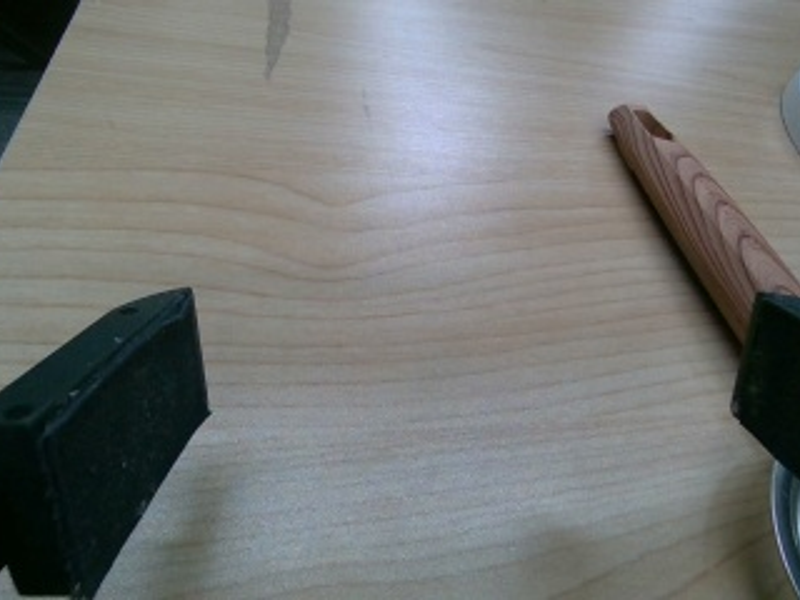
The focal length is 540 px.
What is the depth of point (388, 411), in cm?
12.2
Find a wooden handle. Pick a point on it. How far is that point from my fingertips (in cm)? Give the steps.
Where the fingertips would meet: at (459, 336), depth ≈ 11.4 cm
Wooden handle: at (738, 266), depth ≈ 15.0 cm
Ahead = object depth − fingertip depth = 15.0 − 11.4 = 3.6 cm
Right of the fingertips ≈ 8.1 cm
Down from the fingertips ≈ -1.7 cm
Straight-line distance = √(ahead² + right² + down²) = √(3.6² + 8.1² + (-1.7)²) = 9.0 cm
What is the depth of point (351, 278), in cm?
14.4
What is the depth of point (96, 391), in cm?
6.0
